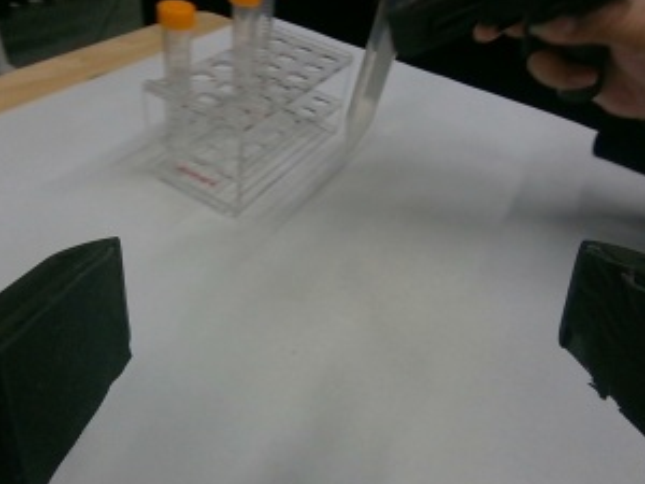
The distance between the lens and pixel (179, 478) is 198 mm.
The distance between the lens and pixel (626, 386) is 78 mm.
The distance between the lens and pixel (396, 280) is 306 mm.
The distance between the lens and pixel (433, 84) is 536 mm.
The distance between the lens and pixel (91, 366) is 77 mm.
